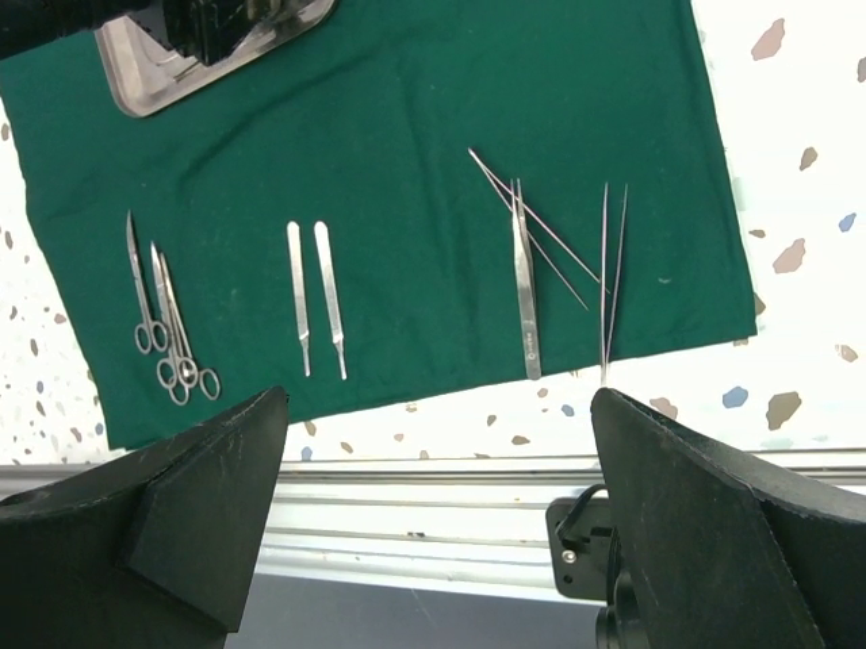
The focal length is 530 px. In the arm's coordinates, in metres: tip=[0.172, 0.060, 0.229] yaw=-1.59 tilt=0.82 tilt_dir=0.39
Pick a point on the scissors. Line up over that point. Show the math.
Scissors: pixel (152, 334)
Spot straight below the gripper: (574, 318)
Offset right in the image ≈ -0.392 m
Offset up in the image ≈ -0.031 m
Image right, in the arm's axes = (cos(yaw), sin(yaw)) = (cos(-1.59), sin(-1.59)) = (-0.019, -1.000)
Image up, in the arm's axes = (-sin(yaw), cos(yaw)) = (1.000, -0.019)
Move = offset right · image right + offset up · image up = -0.392 · (-0.019, -1.000) + (-0.031) · (1.000, -0.019) = (-0.024, 0.393) m
Target = tip + move = (0.172, 0.060) + (-0.024, 0.393) = (0.148, 0.453) m
Length of the move = √((-0.024)² + 0.393²) = 0.394 m
Lined up before the move (within 0.02 m)? 0.394 ≥ 0.02, so no
